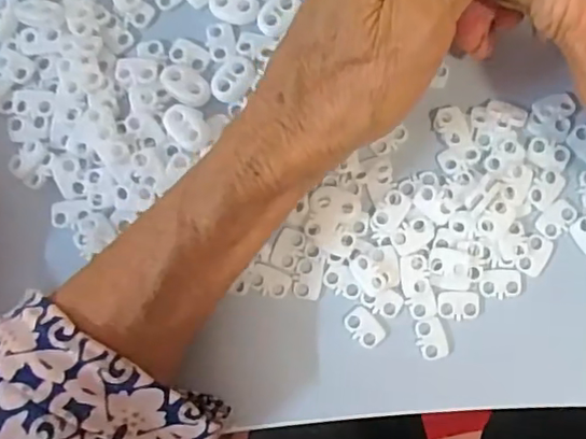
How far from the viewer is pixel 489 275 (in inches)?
10.04

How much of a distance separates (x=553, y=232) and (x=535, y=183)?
0.91 inches

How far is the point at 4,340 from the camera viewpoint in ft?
0.76

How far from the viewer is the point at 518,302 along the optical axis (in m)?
0.25

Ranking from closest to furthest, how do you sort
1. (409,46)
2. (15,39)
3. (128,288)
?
1. (409,46)
2. (128,288)
3. (15,39)

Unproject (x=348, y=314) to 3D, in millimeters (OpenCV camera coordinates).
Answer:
(26, 42, 265)

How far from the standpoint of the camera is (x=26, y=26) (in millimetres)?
311

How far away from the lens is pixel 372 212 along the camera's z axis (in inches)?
10.67

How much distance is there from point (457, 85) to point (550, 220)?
74mm

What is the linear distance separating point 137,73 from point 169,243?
10.5 cm

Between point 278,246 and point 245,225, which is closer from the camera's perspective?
point 245,225

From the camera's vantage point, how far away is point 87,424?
0.746ft

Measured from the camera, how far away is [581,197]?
253 millimetres

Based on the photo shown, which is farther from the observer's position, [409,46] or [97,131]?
[97,131]

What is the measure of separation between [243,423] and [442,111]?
0.16 m

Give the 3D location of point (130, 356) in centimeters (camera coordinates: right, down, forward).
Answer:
(-5.6, 5.1, 23.2)

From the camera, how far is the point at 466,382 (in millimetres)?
251

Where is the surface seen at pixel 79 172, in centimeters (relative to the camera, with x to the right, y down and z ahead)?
(-9.0, -1.9, 29.5)

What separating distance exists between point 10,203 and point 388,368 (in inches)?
7.14

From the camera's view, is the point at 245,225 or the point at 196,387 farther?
the point at 196,387

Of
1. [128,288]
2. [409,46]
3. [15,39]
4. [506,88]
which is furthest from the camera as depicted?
[15,39]

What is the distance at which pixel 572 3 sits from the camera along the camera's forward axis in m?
0.20

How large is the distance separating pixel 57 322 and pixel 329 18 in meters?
0.14
